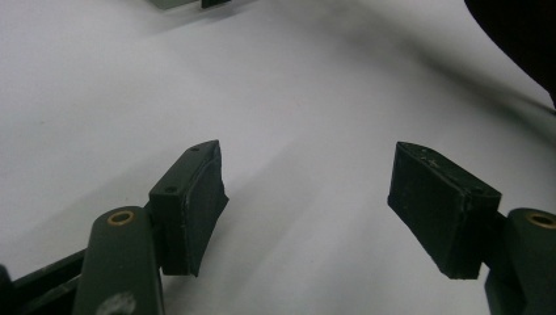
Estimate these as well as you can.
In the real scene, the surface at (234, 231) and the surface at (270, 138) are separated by 5.4cm, point to point.
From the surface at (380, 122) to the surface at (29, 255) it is 18.6cm.
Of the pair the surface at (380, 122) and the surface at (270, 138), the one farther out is the surface at (380, 122).
